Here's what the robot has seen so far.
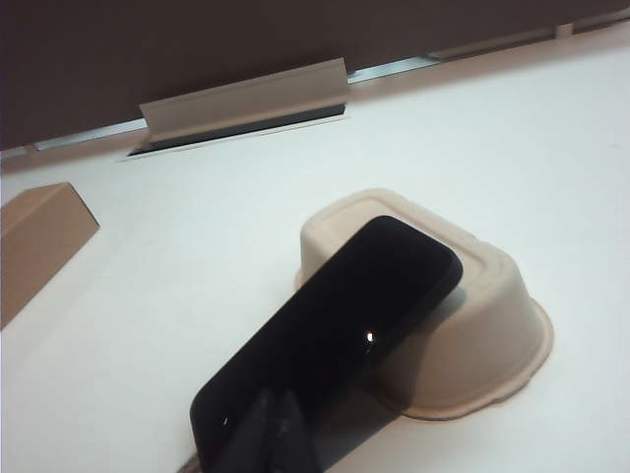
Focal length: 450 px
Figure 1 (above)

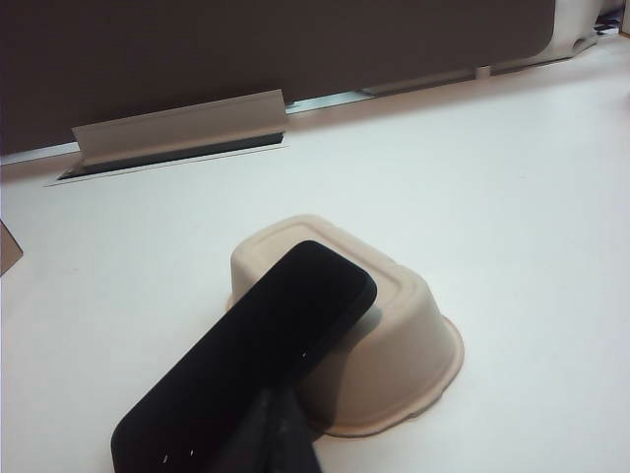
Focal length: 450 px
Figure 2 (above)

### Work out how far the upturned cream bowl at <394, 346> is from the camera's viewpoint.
Approximately 23.8 cm.

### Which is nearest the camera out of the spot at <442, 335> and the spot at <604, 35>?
Closer: the spot at <442, 335>

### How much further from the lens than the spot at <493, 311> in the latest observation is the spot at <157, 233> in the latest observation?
Just about 19.7 cm.

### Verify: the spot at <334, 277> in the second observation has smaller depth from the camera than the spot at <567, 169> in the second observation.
Yes

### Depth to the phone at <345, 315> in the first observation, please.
Its depth is about 22.8 cm.

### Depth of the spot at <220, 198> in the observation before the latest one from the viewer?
Roughly 52.2 cm.

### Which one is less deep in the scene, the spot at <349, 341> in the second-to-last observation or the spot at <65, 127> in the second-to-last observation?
Closer: the spot at <349, 341> in the second-to-last observation

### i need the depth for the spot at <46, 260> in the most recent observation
Approximately 49.2 cm.

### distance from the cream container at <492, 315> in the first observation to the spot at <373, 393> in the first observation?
8.1 cm or so.

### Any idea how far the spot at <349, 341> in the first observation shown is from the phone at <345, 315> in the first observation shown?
That's roughly 1.6 cm.

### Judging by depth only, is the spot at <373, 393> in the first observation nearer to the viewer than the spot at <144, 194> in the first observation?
Yes

